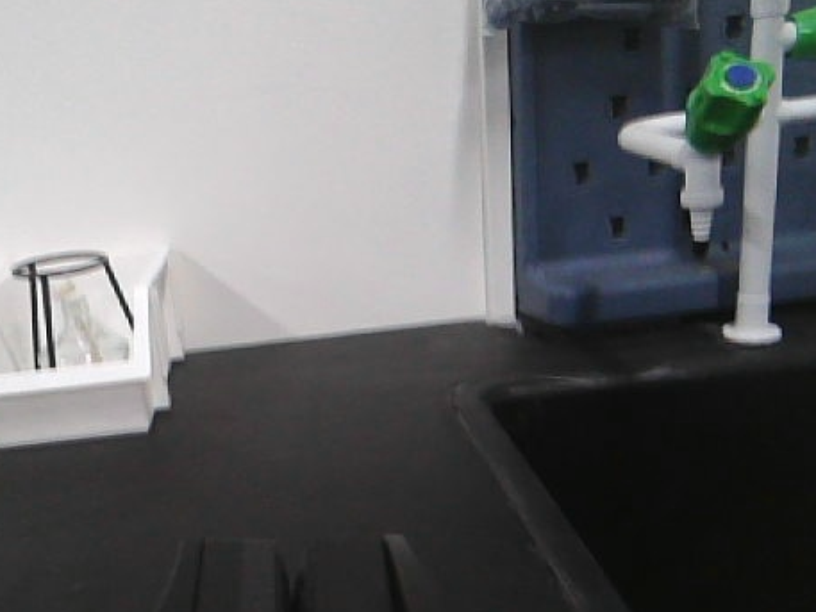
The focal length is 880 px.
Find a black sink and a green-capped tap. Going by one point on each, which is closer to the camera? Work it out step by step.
Black sink: pixel (718, 555), depth ≈ 75.4 cm
Green-capped tap: pixel (729, 100), depth ≈ 51.3 cm
Comparison: 51.3 < 75.4
Answer: green-capped tap
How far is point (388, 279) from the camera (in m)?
0.907
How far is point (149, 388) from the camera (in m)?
0.710
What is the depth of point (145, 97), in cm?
84.1
